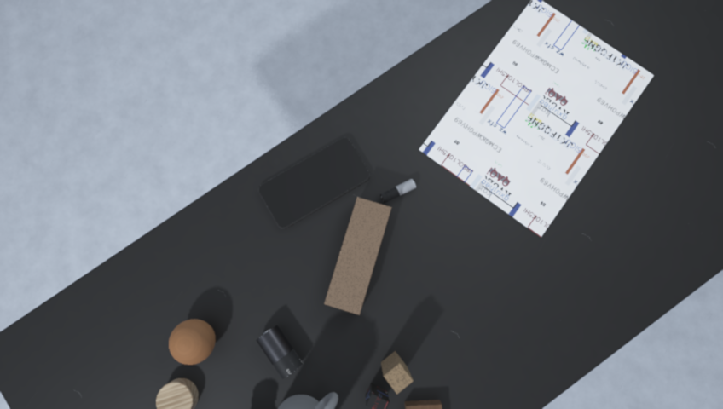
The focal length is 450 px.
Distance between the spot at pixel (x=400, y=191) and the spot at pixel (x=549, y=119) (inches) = 10
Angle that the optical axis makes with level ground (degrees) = 82
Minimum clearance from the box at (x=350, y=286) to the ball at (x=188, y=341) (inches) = 6
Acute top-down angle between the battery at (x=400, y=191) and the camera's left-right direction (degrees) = 27
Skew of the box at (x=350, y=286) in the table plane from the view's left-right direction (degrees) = 73
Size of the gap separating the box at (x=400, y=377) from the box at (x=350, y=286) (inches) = 3
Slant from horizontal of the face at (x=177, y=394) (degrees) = 0
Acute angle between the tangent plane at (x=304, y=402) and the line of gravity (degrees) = 0
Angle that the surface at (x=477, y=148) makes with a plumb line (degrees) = 90
